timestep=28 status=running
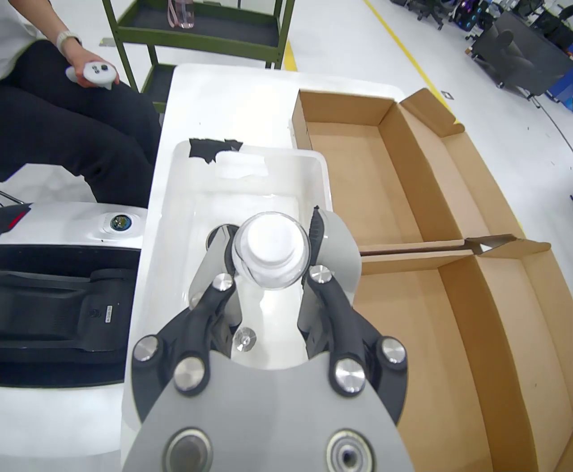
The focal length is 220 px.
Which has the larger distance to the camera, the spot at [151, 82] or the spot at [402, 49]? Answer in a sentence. My answer is the spot at [402, 49].
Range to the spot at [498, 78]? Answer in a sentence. The camera is 95 inches from the spot at [498, 78].
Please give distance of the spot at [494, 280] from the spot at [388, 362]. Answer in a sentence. It's about 14 inches.
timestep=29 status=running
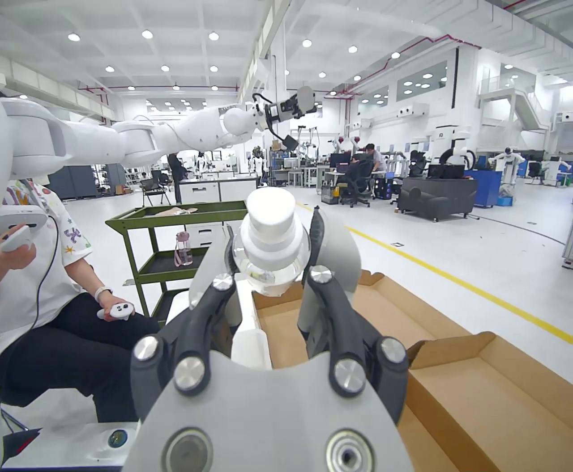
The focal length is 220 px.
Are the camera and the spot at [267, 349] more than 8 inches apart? Yes.
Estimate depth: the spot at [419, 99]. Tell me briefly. Maybe 223 inches.
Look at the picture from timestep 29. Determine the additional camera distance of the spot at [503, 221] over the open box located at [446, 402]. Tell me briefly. Close to 112 inches.
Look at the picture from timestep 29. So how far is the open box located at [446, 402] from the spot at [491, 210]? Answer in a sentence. It's about 203 inches.
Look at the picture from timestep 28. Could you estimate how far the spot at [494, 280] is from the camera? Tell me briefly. 12 inches or so.
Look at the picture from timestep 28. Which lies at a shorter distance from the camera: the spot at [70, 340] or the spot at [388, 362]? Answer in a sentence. I'd say the spot at [388, 362].
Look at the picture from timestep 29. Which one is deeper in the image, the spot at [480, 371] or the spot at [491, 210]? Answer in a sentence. The spot at [491, 210] is the farther one.
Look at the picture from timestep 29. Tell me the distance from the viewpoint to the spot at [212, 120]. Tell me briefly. 24 inches or so.
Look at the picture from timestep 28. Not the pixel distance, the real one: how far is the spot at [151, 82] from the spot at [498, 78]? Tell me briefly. ~152 inches
